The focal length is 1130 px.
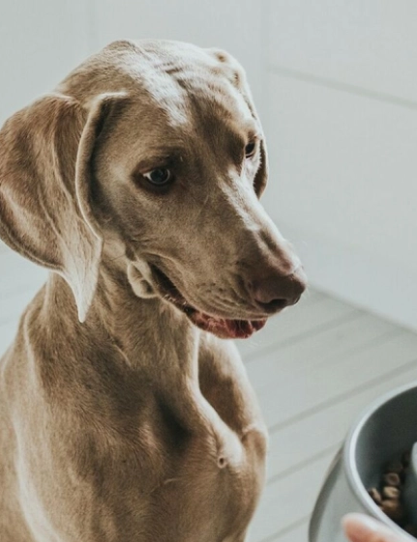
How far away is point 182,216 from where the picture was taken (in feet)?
2.15

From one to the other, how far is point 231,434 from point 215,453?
0.11 feet

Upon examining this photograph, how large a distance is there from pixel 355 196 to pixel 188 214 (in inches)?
54.9

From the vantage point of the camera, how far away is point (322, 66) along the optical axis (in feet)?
6.52

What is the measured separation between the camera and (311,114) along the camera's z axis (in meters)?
2.04

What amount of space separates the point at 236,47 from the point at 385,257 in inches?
19.0

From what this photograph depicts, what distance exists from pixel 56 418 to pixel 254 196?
0.21m

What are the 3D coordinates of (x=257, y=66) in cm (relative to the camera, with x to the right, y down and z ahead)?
(9, -38, 211)

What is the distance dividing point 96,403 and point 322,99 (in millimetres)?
1332

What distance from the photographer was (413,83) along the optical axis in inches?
72.8

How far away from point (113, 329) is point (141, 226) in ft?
0.36

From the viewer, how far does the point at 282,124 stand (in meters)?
2.10

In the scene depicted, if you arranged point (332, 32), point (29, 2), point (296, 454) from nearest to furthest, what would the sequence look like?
point (296, 454)
point (332, 32)
point (29, 2)

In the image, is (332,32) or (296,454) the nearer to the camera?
(296,454)

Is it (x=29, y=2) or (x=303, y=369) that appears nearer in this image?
(x=303, y=369)

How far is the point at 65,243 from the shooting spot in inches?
26.7

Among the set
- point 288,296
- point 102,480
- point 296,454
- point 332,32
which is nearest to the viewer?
point 288,296

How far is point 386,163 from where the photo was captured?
1.94m

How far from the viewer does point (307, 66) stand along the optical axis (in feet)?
6.61

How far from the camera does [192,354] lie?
784mm

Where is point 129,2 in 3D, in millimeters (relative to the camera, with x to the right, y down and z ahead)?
(-151, -514, 2196)

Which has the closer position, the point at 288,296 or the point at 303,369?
the point at 288,296

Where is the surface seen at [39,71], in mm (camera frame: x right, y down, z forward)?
(-350, -412, 2378)
